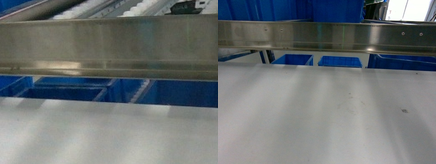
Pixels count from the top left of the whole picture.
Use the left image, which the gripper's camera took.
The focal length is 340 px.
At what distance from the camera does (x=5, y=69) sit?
643 mm

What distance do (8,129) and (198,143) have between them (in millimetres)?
356

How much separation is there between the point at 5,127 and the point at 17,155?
98 mm

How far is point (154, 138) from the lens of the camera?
0.529 meters

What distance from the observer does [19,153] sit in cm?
57.6

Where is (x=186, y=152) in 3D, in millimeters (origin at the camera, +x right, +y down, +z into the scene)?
(117, 106, 486)

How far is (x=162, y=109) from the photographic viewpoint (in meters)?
0.586

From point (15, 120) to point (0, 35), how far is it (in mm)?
162

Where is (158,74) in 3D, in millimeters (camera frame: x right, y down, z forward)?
(78, -12, 522)

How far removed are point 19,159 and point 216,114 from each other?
33.8 cm

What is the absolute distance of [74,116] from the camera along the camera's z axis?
0.630m

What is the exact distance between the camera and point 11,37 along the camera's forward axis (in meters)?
0.599

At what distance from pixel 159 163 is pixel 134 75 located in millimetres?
146

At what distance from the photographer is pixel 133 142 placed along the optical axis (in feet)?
1.745

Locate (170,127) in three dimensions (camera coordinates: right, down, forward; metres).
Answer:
(0.103, 0.075, 0.542)

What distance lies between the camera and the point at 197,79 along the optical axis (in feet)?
1.638

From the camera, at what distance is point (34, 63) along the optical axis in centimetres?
61.0

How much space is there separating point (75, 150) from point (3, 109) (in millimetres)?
233
